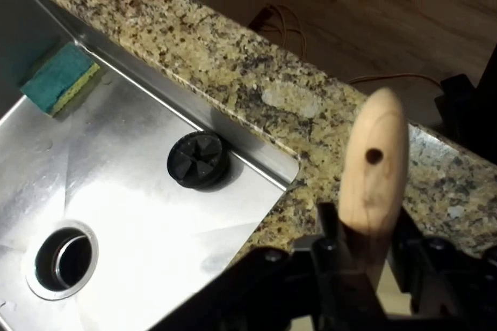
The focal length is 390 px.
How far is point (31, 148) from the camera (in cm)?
62.2
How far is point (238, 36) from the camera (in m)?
0.42
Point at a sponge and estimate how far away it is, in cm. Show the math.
Location: (61, 78)
Endpoints: (35, 103), (84, 53)
Span in pixels = √((84 − 35)² + (103 − 53)²) = 70 px
Physical span ≈ 11.0 cm
Distance from the camera = focal length × physical span / span in pixels = 390 × 11.0 / 70 = 61.3 cm
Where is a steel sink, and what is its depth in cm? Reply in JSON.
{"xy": [134, 226], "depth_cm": 55.7}
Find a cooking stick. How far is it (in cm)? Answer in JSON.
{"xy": [375, 161], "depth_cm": 13.5}
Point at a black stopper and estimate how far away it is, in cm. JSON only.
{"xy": [197, 160], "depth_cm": 53.5}
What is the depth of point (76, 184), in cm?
59.4
